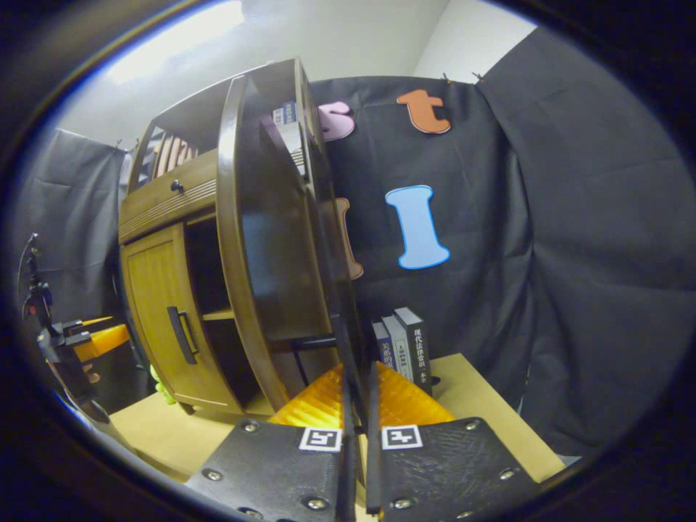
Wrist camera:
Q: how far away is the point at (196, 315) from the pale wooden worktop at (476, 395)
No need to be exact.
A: Just about 687 mm.
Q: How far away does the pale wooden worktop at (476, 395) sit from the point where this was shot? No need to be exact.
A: The depth is 429 mm.
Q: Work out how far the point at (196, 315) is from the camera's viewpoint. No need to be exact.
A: Its depth is about 389 mm.
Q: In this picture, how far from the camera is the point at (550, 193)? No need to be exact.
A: Estimated at 529 mm.
